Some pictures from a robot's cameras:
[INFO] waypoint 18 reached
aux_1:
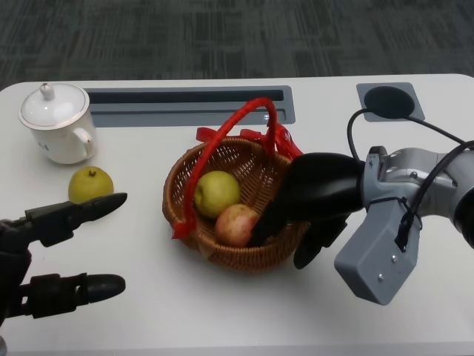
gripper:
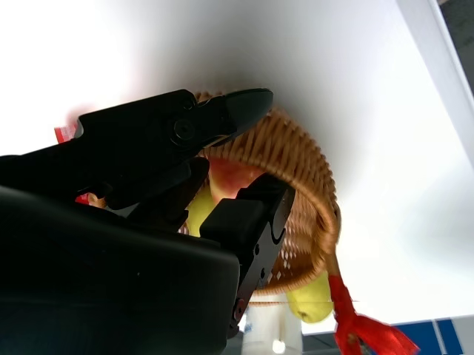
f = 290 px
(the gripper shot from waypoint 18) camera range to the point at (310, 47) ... 20.2 cm
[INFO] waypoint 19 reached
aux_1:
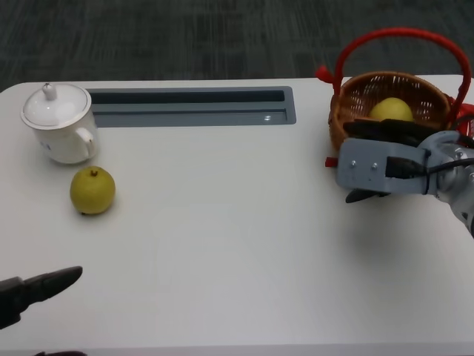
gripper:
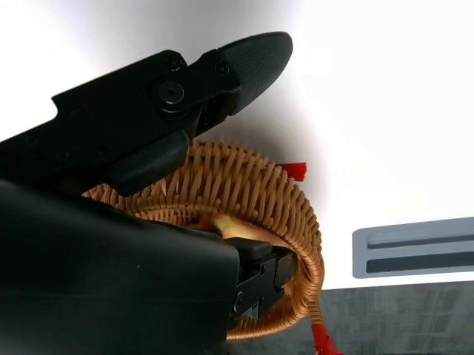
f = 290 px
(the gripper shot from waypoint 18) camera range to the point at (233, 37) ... 20.1 cm
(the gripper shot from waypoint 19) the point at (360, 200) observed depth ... 27.0 cm
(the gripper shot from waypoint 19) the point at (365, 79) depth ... 19.2 cm
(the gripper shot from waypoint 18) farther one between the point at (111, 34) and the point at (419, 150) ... the point at (419, 150)
